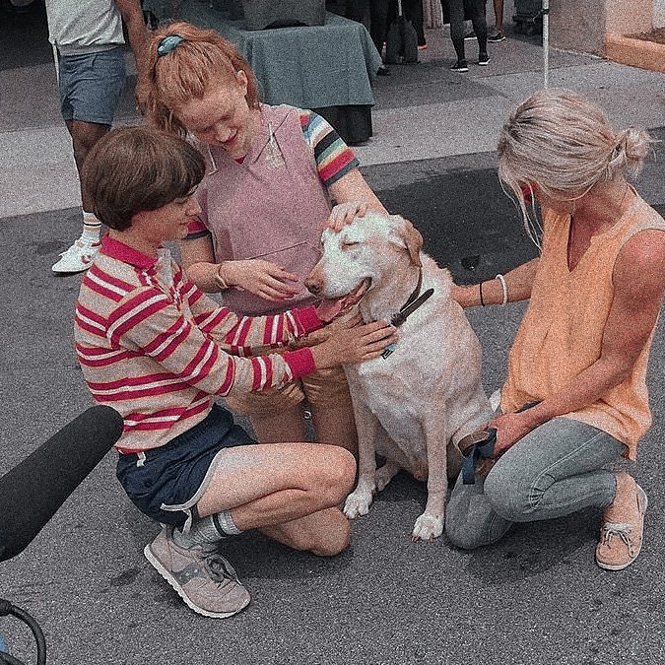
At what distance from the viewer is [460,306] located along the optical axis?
286cm

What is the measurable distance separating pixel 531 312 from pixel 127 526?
151cm

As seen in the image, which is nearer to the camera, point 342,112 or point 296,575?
point 296,575

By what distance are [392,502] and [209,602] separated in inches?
29.4

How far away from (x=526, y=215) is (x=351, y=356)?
0.62 meters

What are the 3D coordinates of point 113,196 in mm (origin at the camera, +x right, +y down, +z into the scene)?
(-545, -339, 2339)

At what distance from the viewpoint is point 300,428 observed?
10.6 ft

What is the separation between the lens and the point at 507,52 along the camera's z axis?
10906mm

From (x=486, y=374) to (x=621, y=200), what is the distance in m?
1.53

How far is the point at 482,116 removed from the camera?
26.9 feet

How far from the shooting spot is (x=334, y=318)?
2735 mm

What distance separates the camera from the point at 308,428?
3.59m

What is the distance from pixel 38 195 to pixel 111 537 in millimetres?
4588

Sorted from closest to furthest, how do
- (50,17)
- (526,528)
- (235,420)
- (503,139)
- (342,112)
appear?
(503,139) < (526,528) < (235,420) < (50,17) < (342,112)

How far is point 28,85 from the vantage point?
11588 mm

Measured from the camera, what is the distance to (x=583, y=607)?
2.54 meters

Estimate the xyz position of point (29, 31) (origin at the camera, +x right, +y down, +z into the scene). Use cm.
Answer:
(-526, -523, 1631)

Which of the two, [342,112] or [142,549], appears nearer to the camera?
[142,549]

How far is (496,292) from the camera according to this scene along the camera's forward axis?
292cm

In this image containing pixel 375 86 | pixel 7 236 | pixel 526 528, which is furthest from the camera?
pixel 375 86

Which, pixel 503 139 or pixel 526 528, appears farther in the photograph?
pixel 526 528

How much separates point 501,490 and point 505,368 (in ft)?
4.82

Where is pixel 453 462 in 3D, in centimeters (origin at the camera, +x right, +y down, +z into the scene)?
(39, 42, 302)
